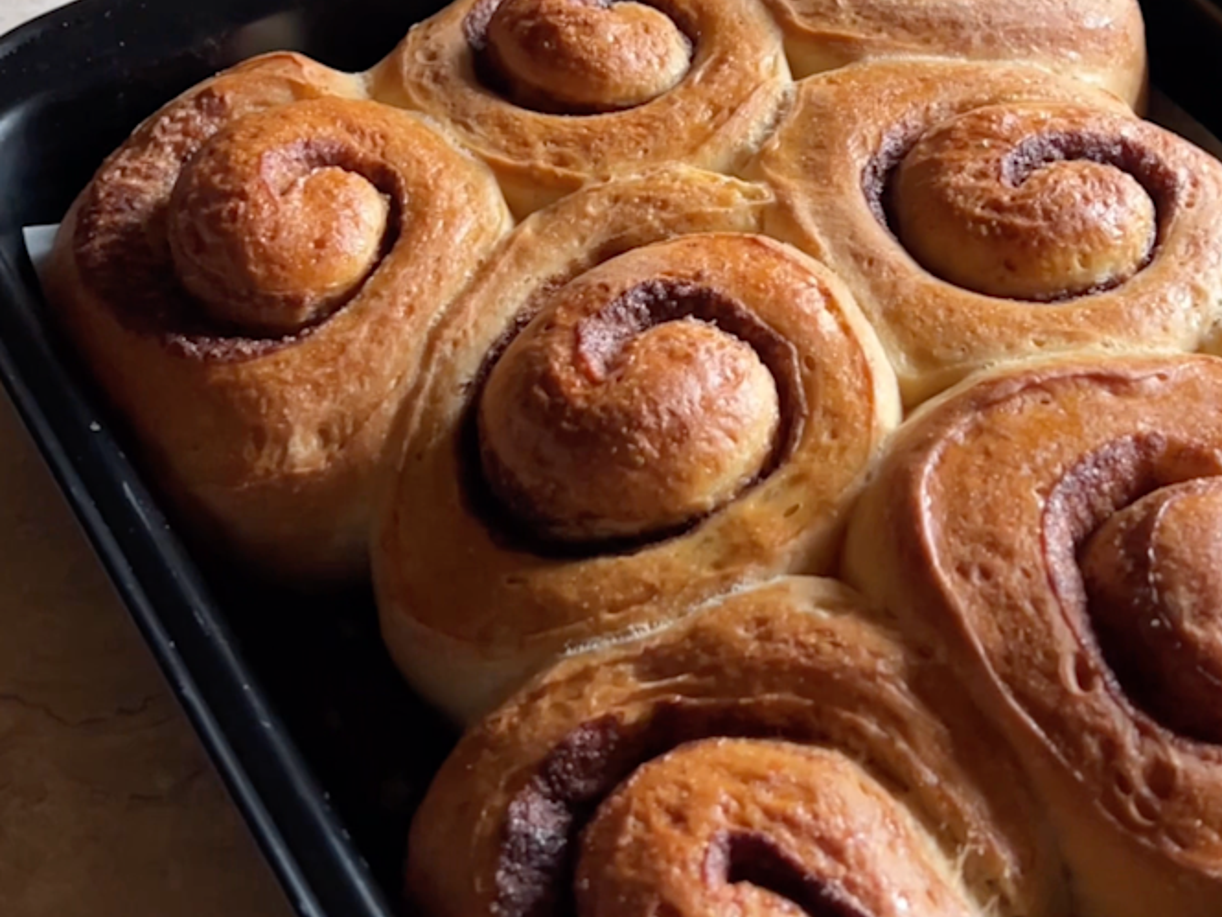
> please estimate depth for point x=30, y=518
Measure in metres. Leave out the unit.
0.598
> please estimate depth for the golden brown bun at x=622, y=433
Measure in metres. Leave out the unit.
0.532
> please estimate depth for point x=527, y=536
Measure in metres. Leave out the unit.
0.542
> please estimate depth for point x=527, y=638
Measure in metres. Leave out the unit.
0.531
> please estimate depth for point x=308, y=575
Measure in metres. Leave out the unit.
0.572
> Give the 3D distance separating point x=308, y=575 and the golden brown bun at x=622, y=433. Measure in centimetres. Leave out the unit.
8.6
